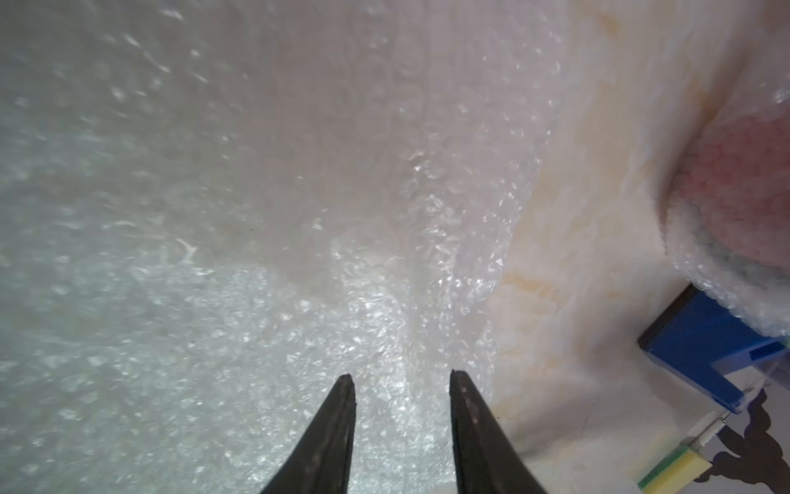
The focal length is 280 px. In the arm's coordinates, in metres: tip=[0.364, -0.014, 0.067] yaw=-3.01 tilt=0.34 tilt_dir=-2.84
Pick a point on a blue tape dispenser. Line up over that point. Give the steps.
Blue tape dispenser: pixel (700, 346)
Going straight down, the gripper lands at: (364, 307)
Gap right in the image ≈ 0.279 m
Gap up in the image ≈ -0.089 m
Image right, in the arm's axes = (cos(yaw), sin(yaw)) = (cos(-3.01), sin(-3.01)) = (-0.991, -0.131)
Image up, in the arm's axes = (-sin(yaw), cos(yaw)) = (0.131, -0.991)
Move = gap right × image right + gap up × image up = 0.279 × (-0.991, -0.131) + (-0.089) × (0.131, -0.991) = (-0.288, 0.052) m
Target = tip + move = (0.364, -0.014) + (-0.288, 0.052) = (0.076, 0.038) m
Length of the move = √((-0.288)² + 0.052²) = 0.293 m
Already lined up (within 0.02 m)? 0.293 ≥ 0.02, so no
